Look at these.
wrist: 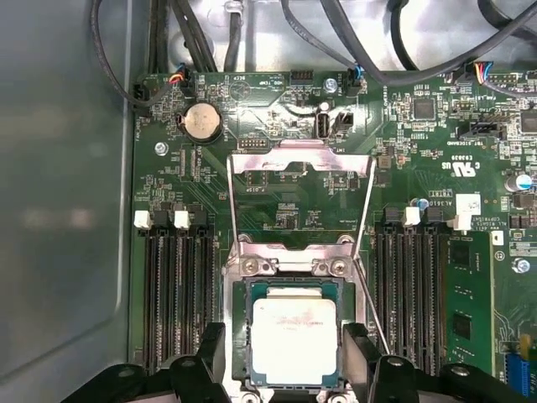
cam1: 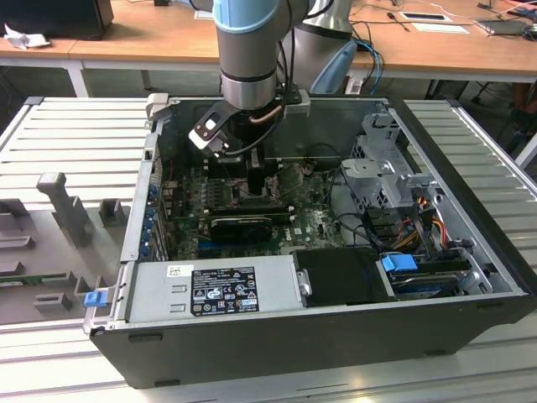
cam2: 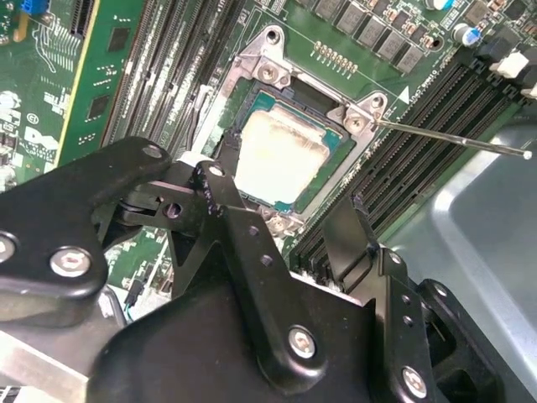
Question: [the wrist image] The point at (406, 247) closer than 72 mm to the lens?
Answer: no

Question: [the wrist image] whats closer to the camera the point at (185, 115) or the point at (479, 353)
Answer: the point at (479, 353)

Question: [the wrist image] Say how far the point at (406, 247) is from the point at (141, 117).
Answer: 162 mm

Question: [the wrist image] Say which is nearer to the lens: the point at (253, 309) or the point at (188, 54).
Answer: the point at (253, 309)

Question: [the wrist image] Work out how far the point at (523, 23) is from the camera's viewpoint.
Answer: 166 mm

